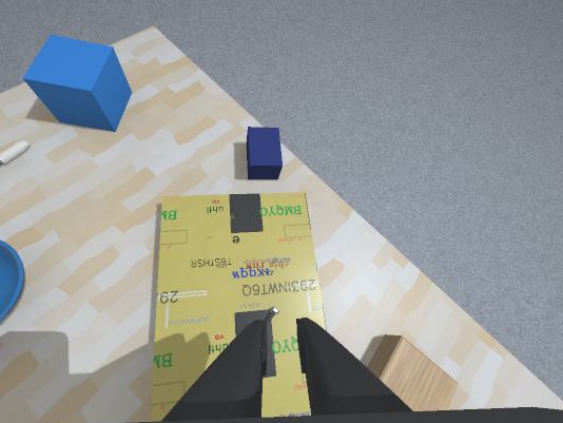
Question: Which one's nearer, the surface at (x=326, y=100) or the block at (x=264, y=153)?
Answer: the block at (x=264, y=153)

Question: Which one's nearer, the cube at (x=80, y=82) or the surface at (x=469, y=269)?
Answer: the cube at (x=80, y=82)

Question: Which one's nearer, the surface at (x=398, y=239) or the bolt at (x=272, y=314)?
Answer: the bolt at (x=272, y=314)

Question: Which one's nearer, the book at (x=232, y=288) or the surface at (x=10, y=70)?
Answer: the book at (x=232, y=288)

Question: Which one's nearer, the surface at (x=411, y=183) or the surface at (x=364, y=271)?
Answer: the surface at (x=364, y=271)

Question: Is the surface at (x=273, y=167) less than 10 cm away from where the picture was taken? (yes/no)
Answer: no

